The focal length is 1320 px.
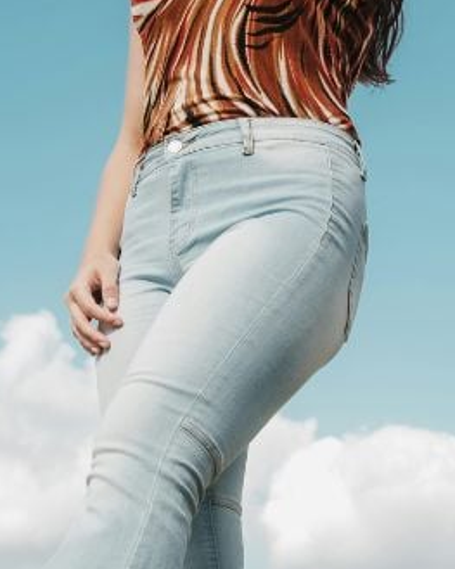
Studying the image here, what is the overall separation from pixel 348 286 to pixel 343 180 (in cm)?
19

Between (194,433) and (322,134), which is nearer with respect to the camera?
(194,433)

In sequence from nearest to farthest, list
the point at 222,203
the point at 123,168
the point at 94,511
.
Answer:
the point at 94,511 < the point at 222,203 < the point at 123,168

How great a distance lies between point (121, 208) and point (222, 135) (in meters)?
0.53

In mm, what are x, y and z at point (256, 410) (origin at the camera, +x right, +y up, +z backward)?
(49, -209, -2179)

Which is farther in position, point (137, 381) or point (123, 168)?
point (123, 168)

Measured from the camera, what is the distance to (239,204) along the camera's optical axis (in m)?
2.33

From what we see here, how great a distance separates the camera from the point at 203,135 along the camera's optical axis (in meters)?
2.44

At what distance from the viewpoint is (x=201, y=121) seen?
2477mm

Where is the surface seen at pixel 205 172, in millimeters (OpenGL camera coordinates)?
(-40, 203, -2401)

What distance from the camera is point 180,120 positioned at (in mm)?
2508

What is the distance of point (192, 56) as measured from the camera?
8.41 ft

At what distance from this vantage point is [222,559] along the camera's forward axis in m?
2.43

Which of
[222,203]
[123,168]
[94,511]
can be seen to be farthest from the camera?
[123,168]

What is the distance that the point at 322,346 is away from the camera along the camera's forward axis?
90.8 inches

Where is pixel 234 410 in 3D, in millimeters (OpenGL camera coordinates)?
(11, -203, -2120)

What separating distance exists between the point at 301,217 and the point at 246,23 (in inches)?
18.7

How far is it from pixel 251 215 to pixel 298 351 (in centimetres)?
26

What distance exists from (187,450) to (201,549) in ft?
1.41

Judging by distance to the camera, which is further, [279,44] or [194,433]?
[279,44]

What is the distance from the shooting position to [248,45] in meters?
2.53

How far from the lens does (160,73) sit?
2.63 m

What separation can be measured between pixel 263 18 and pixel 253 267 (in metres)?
0.60
